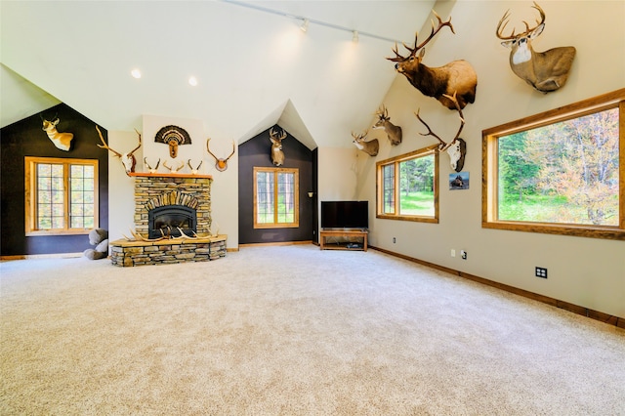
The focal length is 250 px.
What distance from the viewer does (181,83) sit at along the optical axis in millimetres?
5332

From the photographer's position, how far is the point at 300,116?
6.34 meters

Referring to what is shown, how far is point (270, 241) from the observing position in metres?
7.39

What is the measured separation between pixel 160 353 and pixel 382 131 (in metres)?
6.06

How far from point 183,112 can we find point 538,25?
619 centimetres

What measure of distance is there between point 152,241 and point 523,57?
654cm

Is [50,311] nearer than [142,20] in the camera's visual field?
Yes

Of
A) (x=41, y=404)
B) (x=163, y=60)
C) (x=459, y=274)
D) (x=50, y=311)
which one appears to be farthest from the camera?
(x=163, y=60)

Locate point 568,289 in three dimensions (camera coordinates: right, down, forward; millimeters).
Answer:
(2894, 921, 2879)

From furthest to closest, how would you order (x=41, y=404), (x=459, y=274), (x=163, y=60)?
(x=163, y=60), (x=459, y=274), (x=41, y=404)

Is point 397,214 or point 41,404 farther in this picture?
point 397,214

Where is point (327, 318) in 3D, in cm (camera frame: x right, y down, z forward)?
(16, 116, 266)

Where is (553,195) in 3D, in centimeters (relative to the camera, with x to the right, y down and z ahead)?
(300, -15, 318)

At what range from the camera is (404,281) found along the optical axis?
12.9 ft

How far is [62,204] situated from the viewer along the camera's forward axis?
19.6 feet

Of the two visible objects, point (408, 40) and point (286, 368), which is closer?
point (286, 368)

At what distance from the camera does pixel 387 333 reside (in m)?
2.36

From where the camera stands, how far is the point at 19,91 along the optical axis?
5152 millimetres

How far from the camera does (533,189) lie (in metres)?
3.38

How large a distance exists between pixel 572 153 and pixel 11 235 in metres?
10.2

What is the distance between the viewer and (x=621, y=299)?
2486 mm

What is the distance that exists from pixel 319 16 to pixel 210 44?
83.2 inches

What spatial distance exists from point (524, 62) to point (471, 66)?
99 centimetres
